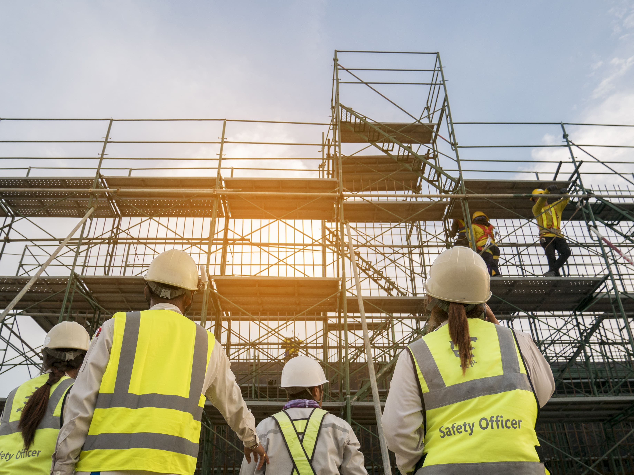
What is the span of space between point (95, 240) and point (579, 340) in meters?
11.6

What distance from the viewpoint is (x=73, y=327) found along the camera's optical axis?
4.22 metres

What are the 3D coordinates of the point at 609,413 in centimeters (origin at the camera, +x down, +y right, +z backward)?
(349, 578, -1078)

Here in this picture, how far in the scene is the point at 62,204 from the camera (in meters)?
13.5

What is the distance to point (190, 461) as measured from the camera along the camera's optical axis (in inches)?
105

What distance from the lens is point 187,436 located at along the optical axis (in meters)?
2.66

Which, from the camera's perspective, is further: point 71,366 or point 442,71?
point 442,71

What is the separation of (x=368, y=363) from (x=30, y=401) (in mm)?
3426

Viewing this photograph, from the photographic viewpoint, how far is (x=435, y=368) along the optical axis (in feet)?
7.64

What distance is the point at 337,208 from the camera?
1247 centimetres

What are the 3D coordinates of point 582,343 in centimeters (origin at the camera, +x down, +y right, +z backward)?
(222, 553, -1136)

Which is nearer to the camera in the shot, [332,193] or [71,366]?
[71,366]

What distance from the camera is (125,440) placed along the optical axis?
2.44m

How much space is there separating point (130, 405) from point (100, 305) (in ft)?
34.9

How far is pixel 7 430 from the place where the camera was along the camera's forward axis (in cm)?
350

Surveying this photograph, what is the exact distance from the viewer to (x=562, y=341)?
39.9 ft

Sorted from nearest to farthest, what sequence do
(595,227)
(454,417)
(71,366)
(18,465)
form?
1. (454,417)
2. (18,465)
3. (71,366)
4. (595,227)

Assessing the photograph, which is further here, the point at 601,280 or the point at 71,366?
the point at 601,280

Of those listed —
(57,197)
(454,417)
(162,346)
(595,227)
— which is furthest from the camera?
(57,197)

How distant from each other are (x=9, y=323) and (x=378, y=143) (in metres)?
10.0

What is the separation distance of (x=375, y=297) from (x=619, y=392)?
532cm

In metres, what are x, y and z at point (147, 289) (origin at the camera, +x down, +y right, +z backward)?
(0.31, -1.00, -3.13)

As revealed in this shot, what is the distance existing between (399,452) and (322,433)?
169cm
